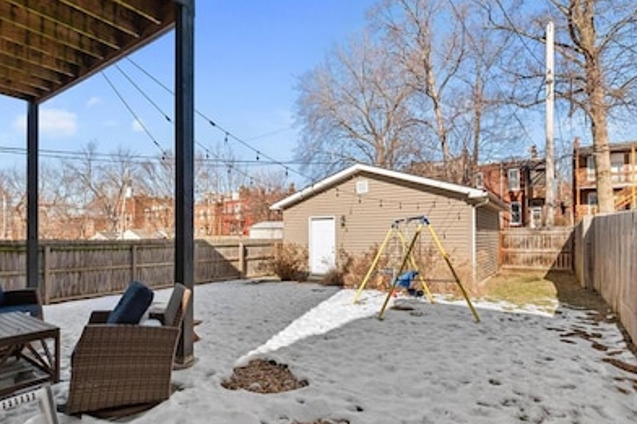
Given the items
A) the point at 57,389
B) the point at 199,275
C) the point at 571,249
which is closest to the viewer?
the point at 57,389

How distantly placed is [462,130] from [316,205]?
10.4 meters

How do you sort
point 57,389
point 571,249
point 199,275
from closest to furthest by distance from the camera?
point 57,389
point 199,275
point 571,249

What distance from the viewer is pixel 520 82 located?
1595cm

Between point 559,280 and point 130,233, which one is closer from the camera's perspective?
point 559,280

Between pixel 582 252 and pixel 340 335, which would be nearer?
pixel 340 335

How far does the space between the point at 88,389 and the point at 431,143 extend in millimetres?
19654

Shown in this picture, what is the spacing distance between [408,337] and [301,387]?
90.6 inches

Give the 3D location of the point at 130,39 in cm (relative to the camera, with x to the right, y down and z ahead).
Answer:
(-208, -188, 449)

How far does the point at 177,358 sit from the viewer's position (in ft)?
12.8

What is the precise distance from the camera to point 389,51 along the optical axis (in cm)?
2006

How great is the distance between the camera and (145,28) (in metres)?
4.30

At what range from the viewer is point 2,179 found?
891 inches

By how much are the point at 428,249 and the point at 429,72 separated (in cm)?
1147

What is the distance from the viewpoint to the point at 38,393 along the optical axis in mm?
1418

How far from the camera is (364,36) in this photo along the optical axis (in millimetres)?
20680

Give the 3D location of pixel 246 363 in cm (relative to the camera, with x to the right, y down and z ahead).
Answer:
(-75, 153, 417)

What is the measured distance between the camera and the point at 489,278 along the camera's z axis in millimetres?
12590

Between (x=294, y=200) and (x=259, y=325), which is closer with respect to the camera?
(x=259, y=325)

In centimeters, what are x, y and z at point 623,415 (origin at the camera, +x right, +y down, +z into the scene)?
(220, 150, 333)

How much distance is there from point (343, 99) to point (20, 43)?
17.8 m

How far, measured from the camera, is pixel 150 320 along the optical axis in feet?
14.6

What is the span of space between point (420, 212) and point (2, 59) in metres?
9.83
